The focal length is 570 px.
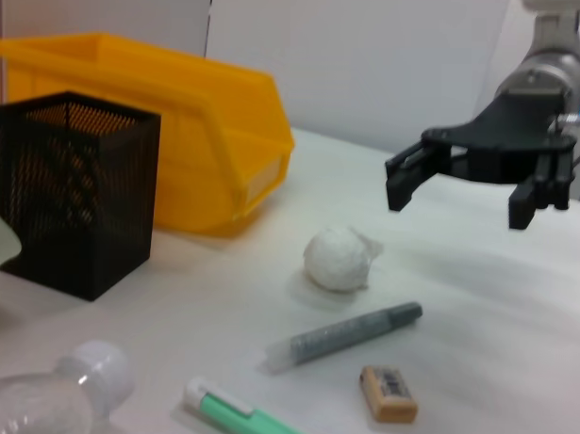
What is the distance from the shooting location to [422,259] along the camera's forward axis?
0.511 m

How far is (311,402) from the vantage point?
31.3 cm

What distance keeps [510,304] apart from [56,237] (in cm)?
34.0

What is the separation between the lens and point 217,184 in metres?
0.440

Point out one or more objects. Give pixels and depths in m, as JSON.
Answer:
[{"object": "paper ball", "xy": [339, 259], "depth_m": 0.407}]

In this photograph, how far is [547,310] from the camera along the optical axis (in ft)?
1.521

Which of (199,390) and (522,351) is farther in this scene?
(522,351)

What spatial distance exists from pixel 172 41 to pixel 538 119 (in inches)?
21.67

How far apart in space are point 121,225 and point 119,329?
0.222 feet

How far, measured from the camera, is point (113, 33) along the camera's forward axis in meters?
0.643

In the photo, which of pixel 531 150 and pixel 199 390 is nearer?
pixel 199 390

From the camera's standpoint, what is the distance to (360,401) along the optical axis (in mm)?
321

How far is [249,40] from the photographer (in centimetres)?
85.7

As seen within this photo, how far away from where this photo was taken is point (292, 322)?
1.248ft

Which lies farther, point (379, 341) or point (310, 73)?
point (310, 73)

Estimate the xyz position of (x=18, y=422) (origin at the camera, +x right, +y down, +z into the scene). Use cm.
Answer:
(-10.0, 7.6, 21.3)

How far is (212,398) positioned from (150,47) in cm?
37.8

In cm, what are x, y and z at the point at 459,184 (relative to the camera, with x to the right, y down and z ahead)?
(21.5, -4.1, 73.2)
